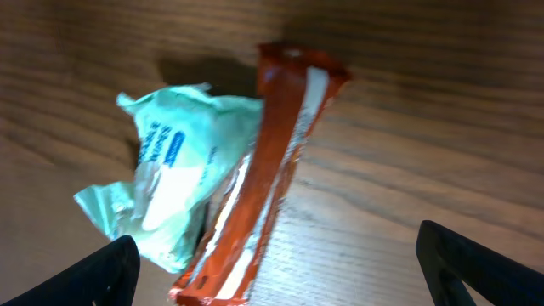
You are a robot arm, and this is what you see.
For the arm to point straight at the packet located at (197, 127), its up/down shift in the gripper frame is 3 centimeters up.
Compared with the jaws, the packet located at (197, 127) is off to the left.
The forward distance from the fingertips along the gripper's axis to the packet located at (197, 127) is 5 centimeters.
